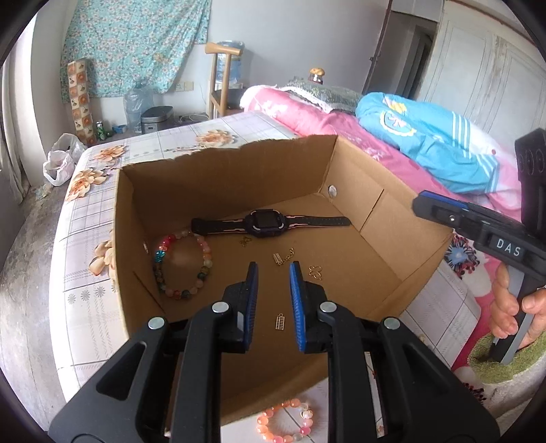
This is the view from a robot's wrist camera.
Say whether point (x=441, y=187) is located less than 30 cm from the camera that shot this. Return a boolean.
False

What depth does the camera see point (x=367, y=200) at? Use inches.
11.2 in.

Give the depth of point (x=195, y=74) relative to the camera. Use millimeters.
1490 mm.

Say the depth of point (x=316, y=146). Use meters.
0.290 m.

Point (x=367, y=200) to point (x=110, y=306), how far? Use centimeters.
36.5 cm.

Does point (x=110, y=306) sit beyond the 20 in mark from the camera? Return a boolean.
False

